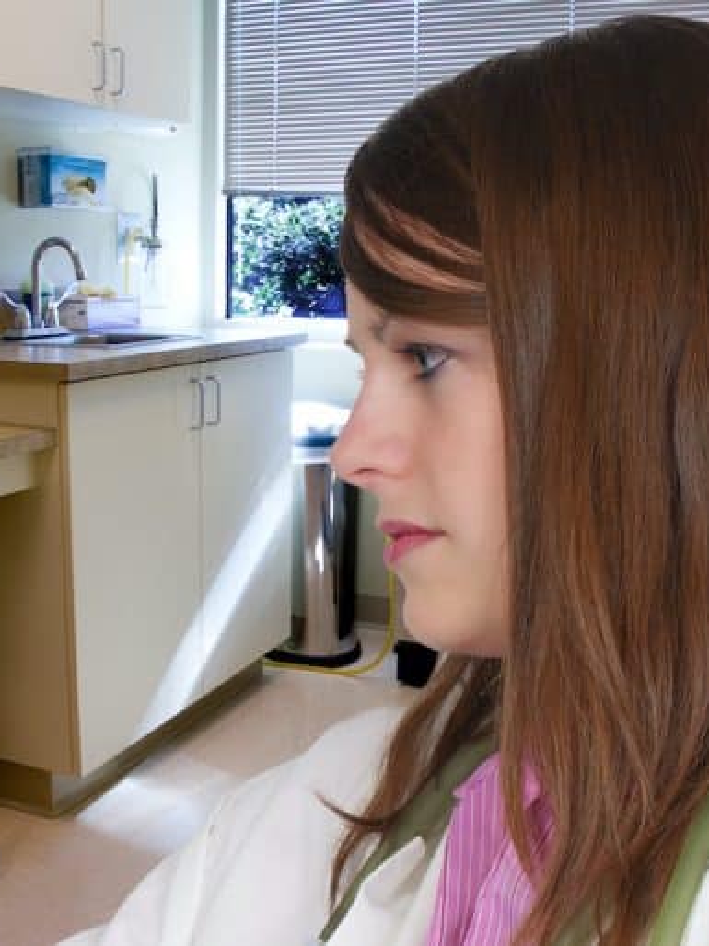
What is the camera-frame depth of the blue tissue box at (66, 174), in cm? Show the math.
Opposite edges: (16, 175), (106, 175)
Real size across the view: about 23.8 cm
Apparent size = 106 - 16 = 90 px
Focal length: about 1170 px
Distance from the camera = focal length * real size / apparent size = 1170 * 23.8 / 90 = 309.4 cm
